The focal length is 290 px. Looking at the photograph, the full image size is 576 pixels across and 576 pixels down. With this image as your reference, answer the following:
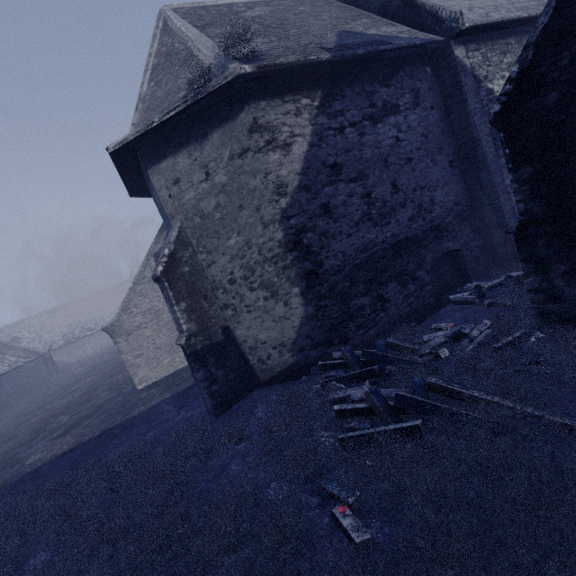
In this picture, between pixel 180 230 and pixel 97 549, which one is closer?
pixel 97 549

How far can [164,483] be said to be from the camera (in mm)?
5513

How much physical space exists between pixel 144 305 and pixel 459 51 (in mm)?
14806

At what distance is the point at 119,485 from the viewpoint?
586cm

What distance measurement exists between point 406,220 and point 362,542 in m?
7.20

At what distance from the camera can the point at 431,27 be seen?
8197mm

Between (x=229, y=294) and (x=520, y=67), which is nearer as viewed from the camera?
(x=520, y=67)

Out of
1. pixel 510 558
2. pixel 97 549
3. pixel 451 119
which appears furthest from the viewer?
pixel 451 119

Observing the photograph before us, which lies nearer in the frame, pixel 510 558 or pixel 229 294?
pixel 510 558

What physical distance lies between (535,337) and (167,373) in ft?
45.7

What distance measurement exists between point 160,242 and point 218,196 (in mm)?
8209

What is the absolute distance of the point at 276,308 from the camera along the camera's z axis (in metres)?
7.63

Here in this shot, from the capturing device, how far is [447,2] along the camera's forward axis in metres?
9.20

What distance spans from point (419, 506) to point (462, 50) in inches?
425

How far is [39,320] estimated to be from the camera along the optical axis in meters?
45.7

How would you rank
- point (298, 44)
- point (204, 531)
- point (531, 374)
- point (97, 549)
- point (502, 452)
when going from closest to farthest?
1. point (502, 452)
2. point (204, 531)
3. point (531, 374)
4. point (97, 549)
5. point (298, 44)

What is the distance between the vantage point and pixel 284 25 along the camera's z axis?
829 centimetres

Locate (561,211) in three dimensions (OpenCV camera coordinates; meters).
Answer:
(4.17, -1.16, 4.48)

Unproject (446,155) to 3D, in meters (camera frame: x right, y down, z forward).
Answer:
(4.75, -3.99, 8.80)

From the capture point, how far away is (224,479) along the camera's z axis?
5315 millimetres

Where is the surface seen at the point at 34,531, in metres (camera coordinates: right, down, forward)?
(-4.86, 4.66, 5.62)

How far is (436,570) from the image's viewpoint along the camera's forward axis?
2.68m

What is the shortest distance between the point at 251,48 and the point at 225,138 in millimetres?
1844
